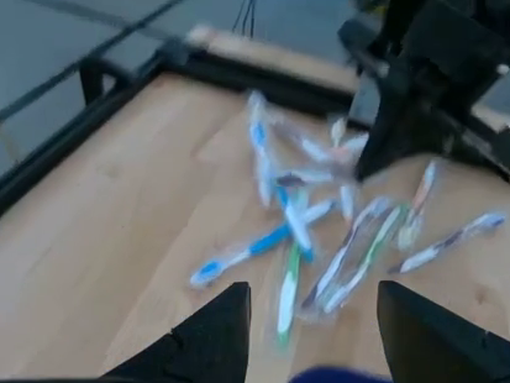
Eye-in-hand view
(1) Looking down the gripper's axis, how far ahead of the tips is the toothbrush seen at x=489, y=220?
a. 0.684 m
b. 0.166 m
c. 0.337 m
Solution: c
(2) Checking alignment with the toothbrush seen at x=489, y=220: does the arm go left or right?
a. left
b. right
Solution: b
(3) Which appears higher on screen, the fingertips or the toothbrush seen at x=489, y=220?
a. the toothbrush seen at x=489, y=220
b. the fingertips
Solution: a
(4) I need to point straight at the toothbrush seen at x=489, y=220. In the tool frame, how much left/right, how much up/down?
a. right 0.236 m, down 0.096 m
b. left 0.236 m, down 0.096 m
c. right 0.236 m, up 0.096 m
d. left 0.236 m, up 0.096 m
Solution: a
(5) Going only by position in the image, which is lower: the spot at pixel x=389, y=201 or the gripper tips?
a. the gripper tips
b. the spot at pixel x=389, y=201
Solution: a
